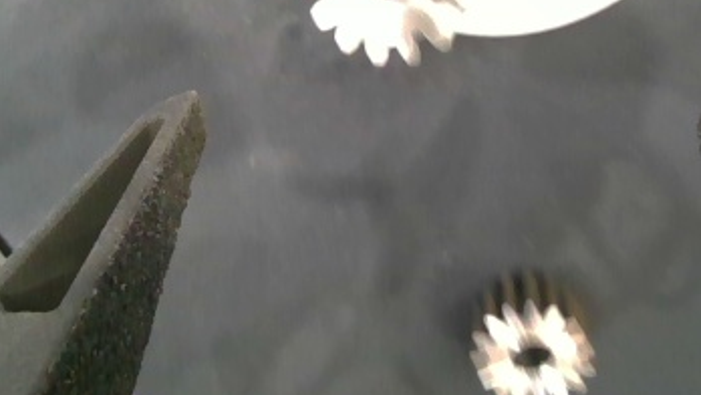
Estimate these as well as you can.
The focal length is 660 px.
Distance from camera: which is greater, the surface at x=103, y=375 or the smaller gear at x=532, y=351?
The smaller gear at x=532, y=351 is more distant.
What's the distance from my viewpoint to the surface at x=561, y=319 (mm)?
The depth is 226 mm.
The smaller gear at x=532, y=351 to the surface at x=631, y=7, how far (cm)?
roughly 12.5 cm
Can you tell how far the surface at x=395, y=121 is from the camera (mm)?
That's 232 mm.
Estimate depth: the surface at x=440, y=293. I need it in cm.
The depth is 25.7 cm.
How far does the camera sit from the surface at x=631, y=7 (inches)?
I'd estimate 7.9 in.
